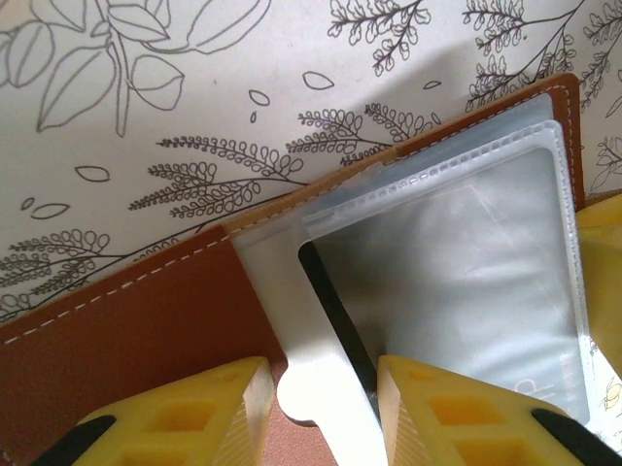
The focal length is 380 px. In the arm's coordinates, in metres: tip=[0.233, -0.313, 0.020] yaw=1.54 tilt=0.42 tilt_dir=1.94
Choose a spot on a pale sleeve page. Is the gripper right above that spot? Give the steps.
Pale sleeve page: at (293, 321)
Where the gripper would land: (320, 370)
Error right in the picture ≈ -0.006 m
Error up in the picture ≈ 0.015 m
Picture right, in the arm's axes = (cos(yaw), sin(yaw)) = (cos(1.54), sin(1.54)) = (0.031, 1.000)
Picture up, in the arm's axes = (-sin(yaw), cos(yaw)) = (-1.000, 0.031)
Move = error right * picture right + error up * picture up = -0.006 * (0.031, 1.000) + 0.015 * (-1.000, 0.031) = (-0.015, -0.006) m
Goal = tip + move = (0.233, -0.313) + (-0.015, -0.006) = (0.218, -0.319) m
Distance to move = sqrt((-0.015)^2 + (-0.006)^2) = 0.016 m
Lined up (within 0.02 m)? 0.016 < 0.02, so yes
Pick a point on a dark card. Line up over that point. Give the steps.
Dark card: at (335, 306)
Where the gripper would land: (320, 370)
Error right in the picture ≈ 0.003 m
Error up in the picture ≈ 0.018 m
Picture right, in the arm's axes = (cos(yaw), sin(yaw)) = (cos(1.54), sin(1.54)) = (0.031, 1.000)
Picture up, in the arm's axes = (-sin(yaw), cos(yaw)) = (-1.000, 0.031)
Move = error right * picture right + error up * picture up = 0.003 * (0.031, 1.000) + 0.018 * (-1.000, 0.031) = (-0.018, 0.004) m
Goal = tip + move = (0.233, -0.313) + (-0.018, 0.004) = (0.215, -0.309) m
Distance to move = sqrt((-0.018)^2 + 0.004^2) = 0.018 m
Lined up to begin with (within 0.02 m)? 0.018 < 0.02, so yes
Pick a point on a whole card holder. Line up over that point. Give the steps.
Whole card holder: at (127, 331)
Where the gripper would land: (320, 370)
Error right in the picture ≈ -0.042 m
Error up in the picture ≈ 0.020 m
Picture right, in the arm's axes = (cos(yaw), sin(yaw)) = (cos(1.54), sin(1.54)) = (0.031, 1.000)
Picture up, in the arm's axes = (-sin(yaw), cos(yaw)) = (-1.000, 0.031)
Move = error right * picture right + error up * picture up = -0.042 * (0.031, 1.000) + 0.020 * (-1.000, 0.031) = (-0.021, -0.041) m
Goal = tip + move = (0.233, -0.313) + (-0.021, -0.041) = (0.212, -0.354) m
Distance to move = sqrt((-0.021)^2 + (-0.041)^2) = 0.046 m
Lined up to begin with (within 0.02 m)? 0.046 >= 0.02, so no
